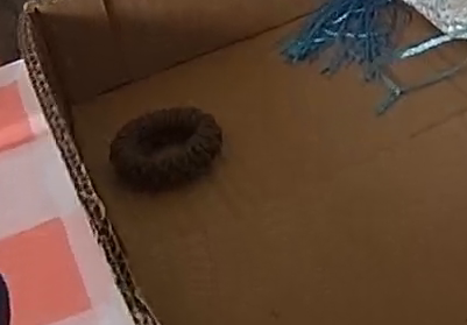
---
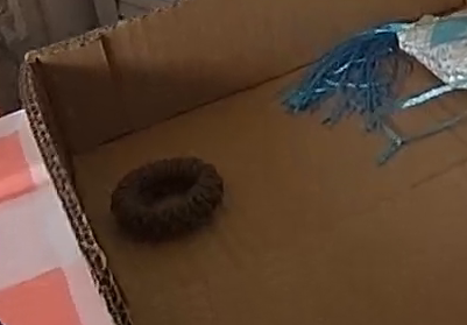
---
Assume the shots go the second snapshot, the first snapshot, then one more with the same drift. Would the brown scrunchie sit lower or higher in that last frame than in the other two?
Higher

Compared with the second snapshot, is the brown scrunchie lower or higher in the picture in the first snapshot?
Higher

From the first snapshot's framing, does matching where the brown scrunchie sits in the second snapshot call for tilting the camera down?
No

